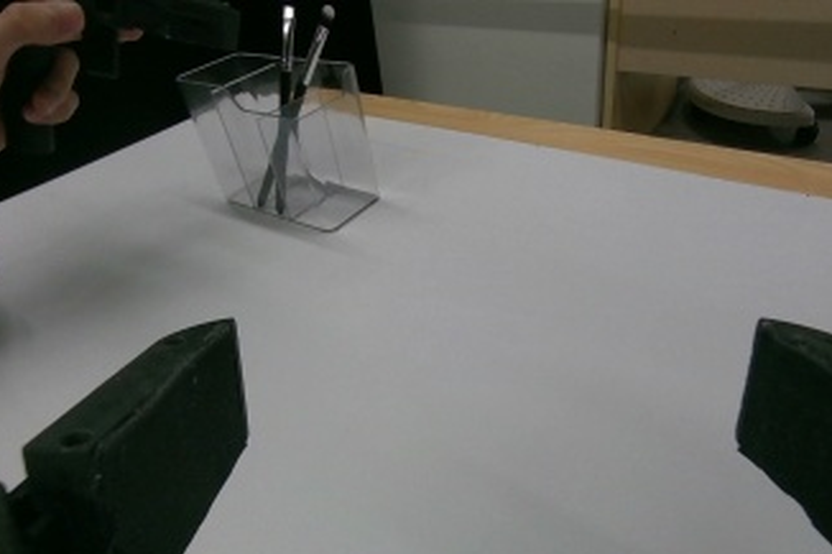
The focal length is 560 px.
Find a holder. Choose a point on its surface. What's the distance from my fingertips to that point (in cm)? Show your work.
Where the fingertips would meet: pixel (484, 338), depth ≈ 11.2 cm
Holder: pixel (289, 149), depth ≈ 36.5 cm
Forward = object depth − fingertip depth = 36.5 − 11.2 = 25.3 cm
Right of the fingertips ≈ -10.8 cm
Down from the fingertips ≈ -11.0 cm
Distance = √(forward² + right² + down²) = √(25.3² + (-10.8)² + (-11.0)²) = 29.6 cm
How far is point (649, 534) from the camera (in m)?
0.205
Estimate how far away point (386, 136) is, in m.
0.525
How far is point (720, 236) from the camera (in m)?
0.342
